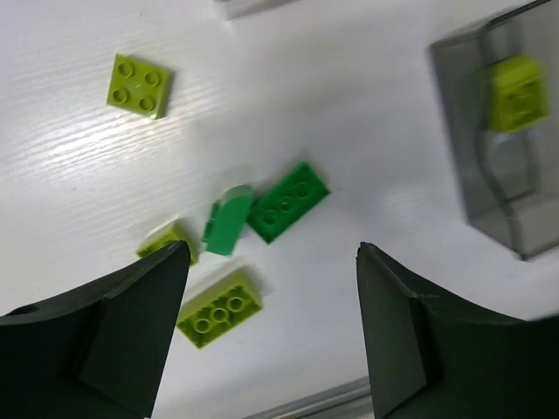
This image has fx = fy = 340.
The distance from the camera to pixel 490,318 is 68 mm.
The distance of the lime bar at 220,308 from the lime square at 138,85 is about 168 mm.
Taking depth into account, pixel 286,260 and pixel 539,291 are 255 mm apart.
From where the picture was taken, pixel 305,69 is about 240 mm away.
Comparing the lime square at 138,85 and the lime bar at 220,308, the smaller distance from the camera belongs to the lime square.
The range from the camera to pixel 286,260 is 285 mm.
